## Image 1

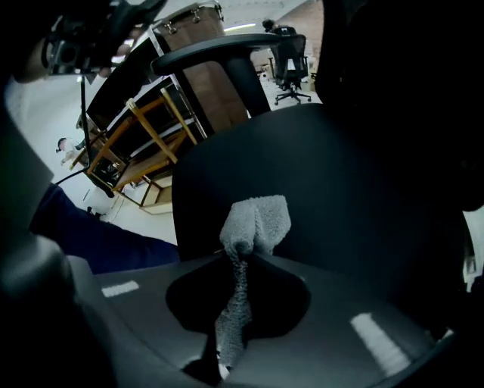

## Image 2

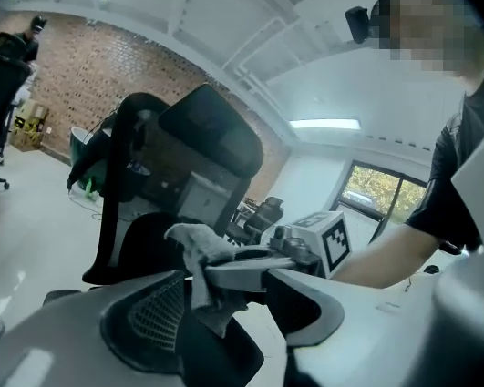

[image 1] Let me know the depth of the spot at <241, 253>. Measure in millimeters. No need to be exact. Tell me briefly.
The camera is 92 millimetres from the spot at <241, 253>.
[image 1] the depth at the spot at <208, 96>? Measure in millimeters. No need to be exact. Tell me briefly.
It's 508 millimetres away.
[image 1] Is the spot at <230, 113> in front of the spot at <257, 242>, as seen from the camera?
No
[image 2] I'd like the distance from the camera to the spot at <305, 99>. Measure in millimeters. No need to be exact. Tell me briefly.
2063 millimetres from the camera.
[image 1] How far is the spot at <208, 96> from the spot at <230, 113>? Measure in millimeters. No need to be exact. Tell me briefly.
Roughly 177 millimetres.
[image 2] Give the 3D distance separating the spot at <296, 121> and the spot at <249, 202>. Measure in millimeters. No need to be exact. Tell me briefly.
Roughly 1845 millimetres.
